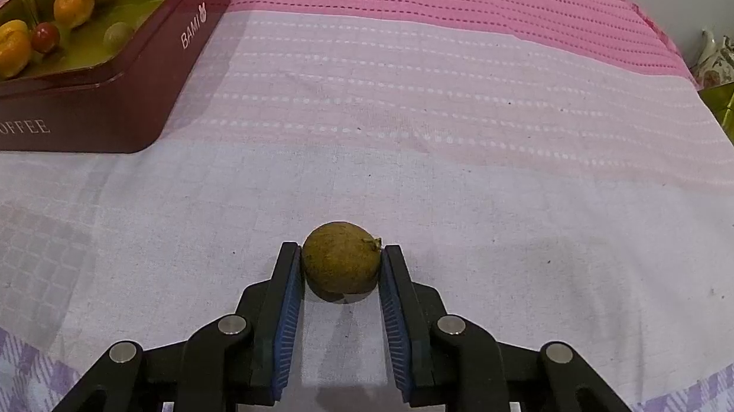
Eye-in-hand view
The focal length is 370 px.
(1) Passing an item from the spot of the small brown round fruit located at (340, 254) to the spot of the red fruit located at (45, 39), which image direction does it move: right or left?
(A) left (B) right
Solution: (A)
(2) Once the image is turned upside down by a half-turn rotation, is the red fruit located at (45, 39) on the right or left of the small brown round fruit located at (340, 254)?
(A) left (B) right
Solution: (B)
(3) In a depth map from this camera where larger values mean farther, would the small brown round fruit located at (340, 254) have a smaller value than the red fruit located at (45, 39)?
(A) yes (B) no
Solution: (A)
